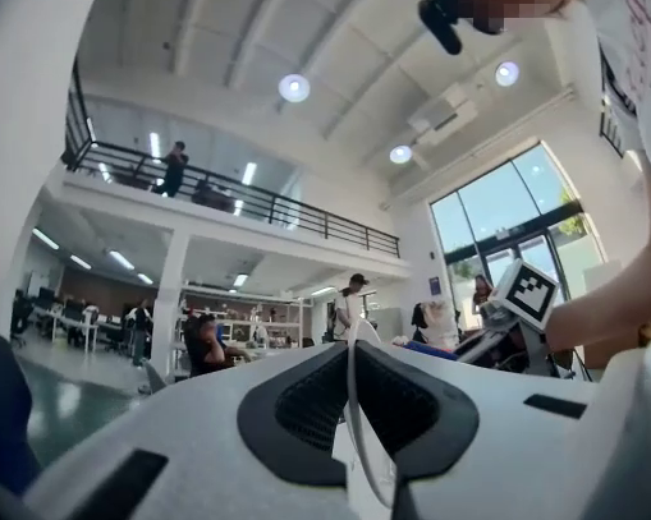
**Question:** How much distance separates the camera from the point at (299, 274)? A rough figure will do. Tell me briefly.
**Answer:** The camera is 5.1m from the point at (299, 274).

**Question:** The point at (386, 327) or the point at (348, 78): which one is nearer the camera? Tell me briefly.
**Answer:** It looks like the point at (348, 78) is nearer.

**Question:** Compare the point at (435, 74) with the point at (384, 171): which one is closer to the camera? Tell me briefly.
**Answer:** Looks like the point at (435, 74).

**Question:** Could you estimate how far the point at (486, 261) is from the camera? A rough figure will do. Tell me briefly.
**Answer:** 3.7m or so.

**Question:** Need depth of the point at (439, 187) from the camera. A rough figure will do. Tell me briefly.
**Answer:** The depth is 4.8m.

